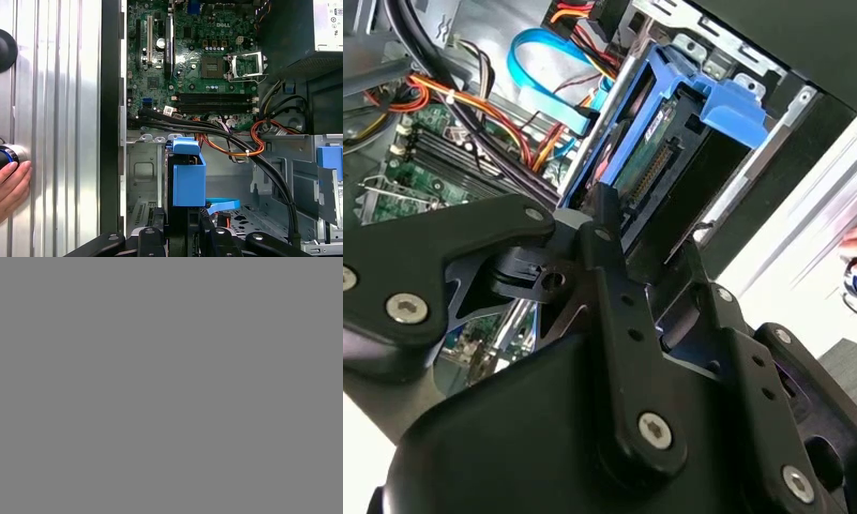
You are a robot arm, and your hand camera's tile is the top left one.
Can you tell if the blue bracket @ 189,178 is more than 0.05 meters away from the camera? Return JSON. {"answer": true}
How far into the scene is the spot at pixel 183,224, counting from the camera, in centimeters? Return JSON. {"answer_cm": 12.5}
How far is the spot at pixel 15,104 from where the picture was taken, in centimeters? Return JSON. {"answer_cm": 39.0}
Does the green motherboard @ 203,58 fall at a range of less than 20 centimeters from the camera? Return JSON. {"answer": false}
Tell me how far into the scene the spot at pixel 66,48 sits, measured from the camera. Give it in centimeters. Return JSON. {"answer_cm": 39.9}
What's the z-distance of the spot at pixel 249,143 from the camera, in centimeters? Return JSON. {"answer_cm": 39.7}
